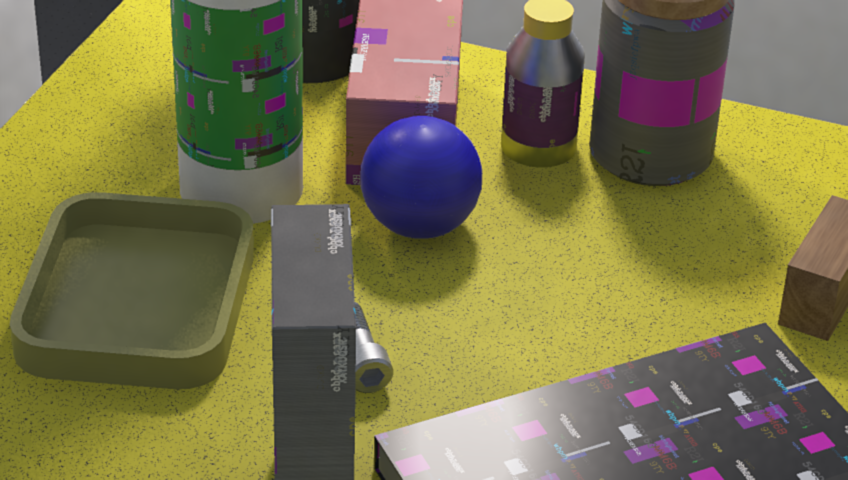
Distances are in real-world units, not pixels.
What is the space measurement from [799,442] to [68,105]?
0.54 metres

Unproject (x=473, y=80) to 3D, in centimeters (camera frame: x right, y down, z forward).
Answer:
(3.3, -10.7, 138.1)

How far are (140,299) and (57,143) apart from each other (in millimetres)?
174

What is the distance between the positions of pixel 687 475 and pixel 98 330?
1.122ft

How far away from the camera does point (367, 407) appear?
1118 millimetres

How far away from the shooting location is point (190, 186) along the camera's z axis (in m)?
1.25

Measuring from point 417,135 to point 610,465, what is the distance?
0.819 ft

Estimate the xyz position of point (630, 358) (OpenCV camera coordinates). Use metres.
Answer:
(0.116, 0.066, 1.157)

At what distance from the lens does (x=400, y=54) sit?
50.51 inches

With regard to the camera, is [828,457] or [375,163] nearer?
[828,457]

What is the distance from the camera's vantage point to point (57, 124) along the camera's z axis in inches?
52.18

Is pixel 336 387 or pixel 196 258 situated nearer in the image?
pixel 336 387

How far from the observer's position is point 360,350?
1118 mm

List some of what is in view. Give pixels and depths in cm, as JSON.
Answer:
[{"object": "bottle", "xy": [543, 87], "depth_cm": 126.6}, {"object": "ball", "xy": [421, 177], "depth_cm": 119.1}]

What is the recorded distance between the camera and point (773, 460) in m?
1.06

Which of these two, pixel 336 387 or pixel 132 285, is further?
pixel 132 285

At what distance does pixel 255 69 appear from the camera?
1182 millimetres

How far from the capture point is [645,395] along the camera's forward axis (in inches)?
43.14
